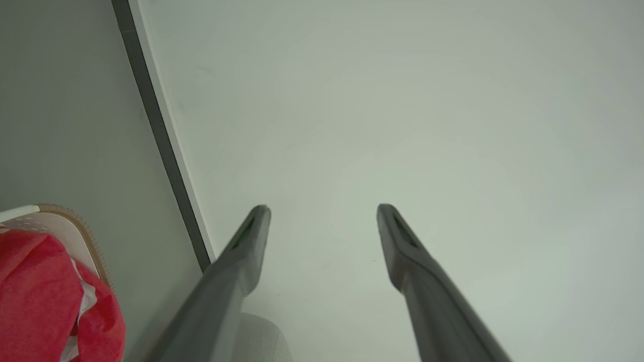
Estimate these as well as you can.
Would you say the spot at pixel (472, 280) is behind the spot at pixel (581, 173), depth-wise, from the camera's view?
yes
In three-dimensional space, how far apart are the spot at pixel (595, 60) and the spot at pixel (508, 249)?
547 millimeters
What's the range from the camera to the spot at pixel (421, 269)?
74 millimeters
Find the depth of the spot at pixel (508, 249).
819 millimeters
